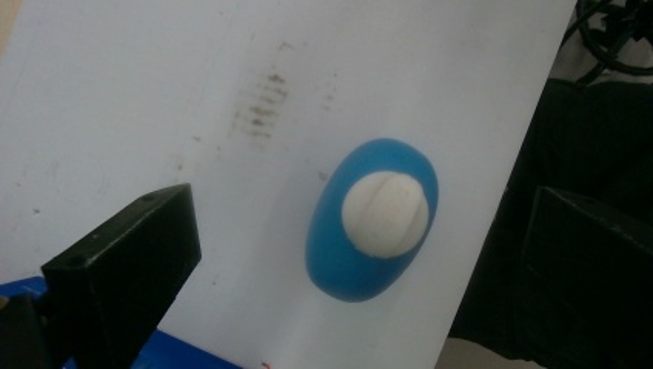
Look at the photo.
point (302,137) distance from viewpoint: 31.7 centimetres.
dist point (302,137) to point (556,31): 26.1 centimetres.
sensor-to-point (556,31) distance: 31.4 centimetres.
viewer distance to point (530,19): 31.5 centimetres.
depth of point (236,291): 31.5 centimetres.
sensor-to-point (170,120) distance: 32.2 centimetres.
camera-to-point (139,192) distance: 32.0 centimetres.
